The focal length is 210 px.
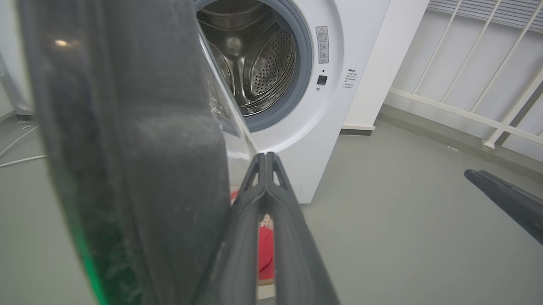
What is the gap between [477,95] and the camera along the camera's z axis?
163.4 centimetres

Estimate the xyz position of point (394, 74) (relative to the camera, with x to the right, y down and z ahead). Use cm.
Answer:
(74.3, -43.1, 121.9)

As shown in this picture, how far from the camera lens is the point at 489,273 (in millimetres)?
667

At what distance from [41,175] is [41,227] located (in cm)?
26.6

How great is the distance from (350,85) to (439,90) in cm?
186.0

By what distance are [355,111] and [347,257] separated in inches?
35.98

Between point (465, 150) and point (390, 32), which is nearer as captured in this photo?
point (390, 32)

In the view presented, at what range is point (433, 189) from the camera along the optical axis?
102.7 centimetres

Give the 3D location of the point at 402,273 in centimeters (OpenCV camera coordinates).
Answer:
(42.2, 40.4, 63.8)

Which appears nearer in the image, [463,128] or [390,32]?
[390,32]

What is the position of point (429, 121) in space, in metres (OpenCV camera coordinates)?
(1.464, -0.227, 1.855)

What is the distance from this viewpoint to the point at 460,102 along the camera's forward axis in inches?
69.52

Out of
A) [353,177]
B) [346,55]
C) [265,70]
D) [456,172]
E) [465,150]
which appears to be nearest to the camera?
[346,55]

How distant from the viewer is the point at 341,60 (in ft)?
1.629

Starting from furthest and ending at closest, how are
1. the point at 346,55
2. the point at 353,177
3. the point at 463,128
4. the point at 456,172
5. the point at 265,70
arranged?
the point at 463,128, the point at 456,172, the point at 353,177, the point at 265,70, the point at 346,55

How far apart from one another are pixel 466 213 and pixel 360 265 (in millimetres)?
673

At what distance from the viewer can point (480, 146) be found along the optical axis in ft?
5.284

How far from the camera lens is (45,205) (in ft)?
2.100

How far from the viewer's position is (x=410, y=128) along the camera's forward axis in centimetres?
167.3

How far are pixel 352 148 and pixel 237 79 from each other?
0.789 meters

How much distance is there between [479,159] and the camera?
1413mm

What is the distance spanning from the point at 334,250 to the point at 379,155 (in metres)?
0.773

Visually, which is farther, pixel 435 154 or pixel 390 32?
pixel 435 154
